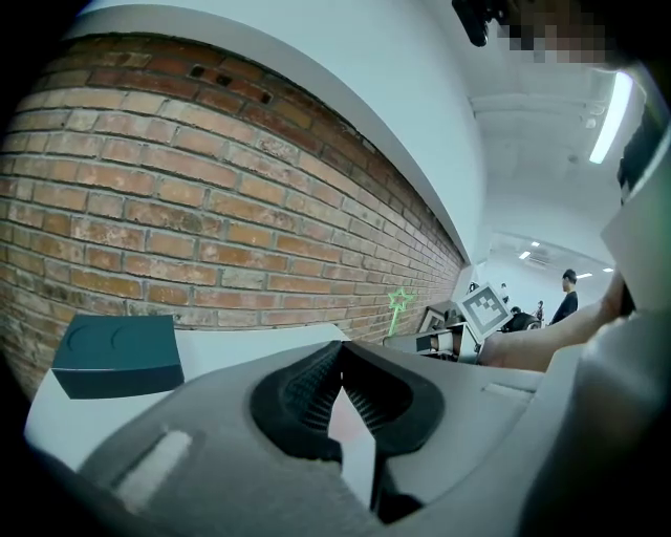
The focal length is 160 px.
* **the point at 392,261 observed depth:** 0.78 m
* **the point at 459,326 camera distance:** 0.18 m
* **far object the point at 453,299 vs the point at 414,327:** The point at 453,299
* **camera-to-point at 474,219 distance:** 1.43 m
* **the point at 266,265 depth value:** 0.41 m
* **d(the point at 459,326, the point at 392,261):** 0.63 m
